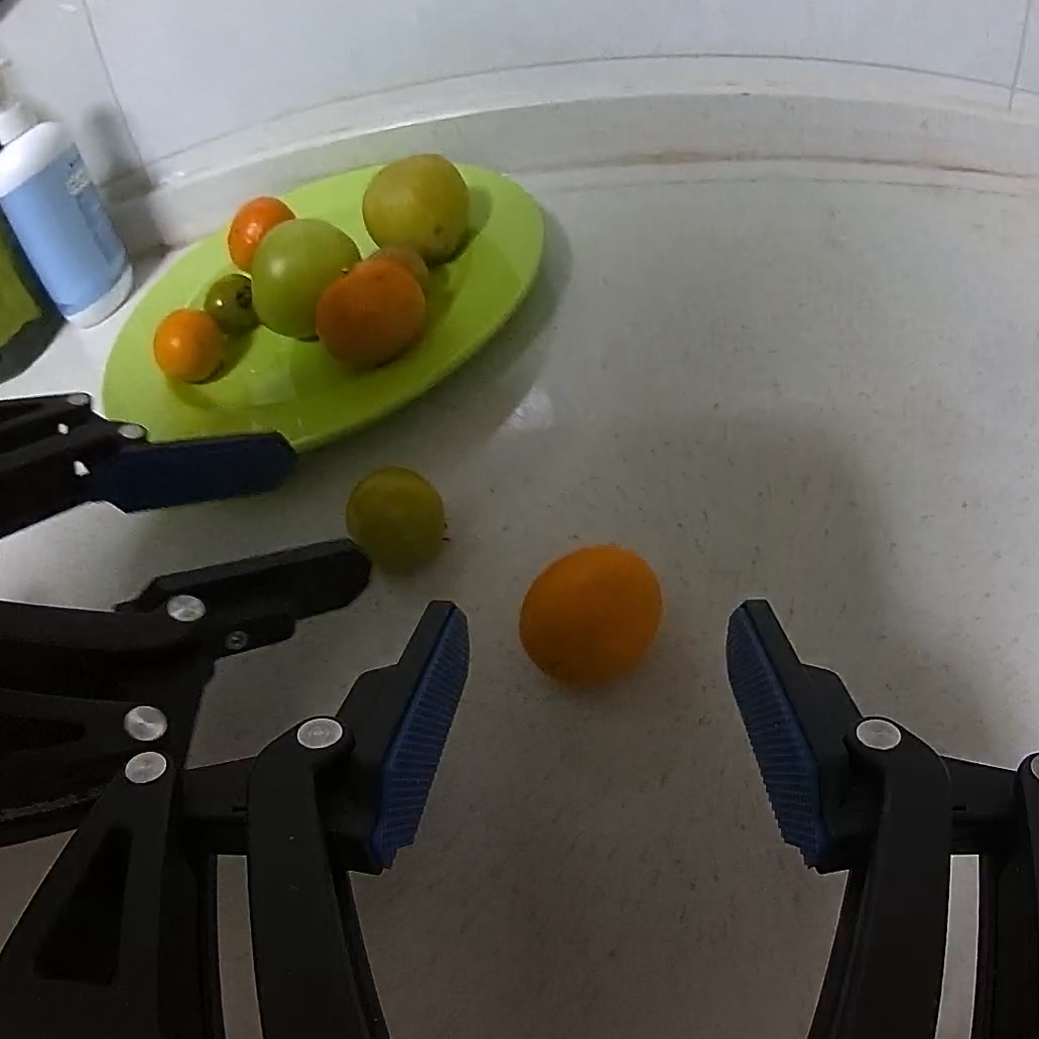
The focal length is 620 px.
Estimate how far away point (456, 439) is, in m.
0.21
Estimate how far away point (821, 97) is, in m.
0.30
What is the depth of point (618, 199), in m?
0.31
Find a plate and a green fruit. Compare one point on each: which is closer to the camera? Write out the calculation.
Plate: at (489, 318), depth ~ 21.7 cm
Green fruit: at (395, 517), depth ~ 16.2 cm
Compare the depths: 16.2 < 21.7
Closer to the camera: green fruit
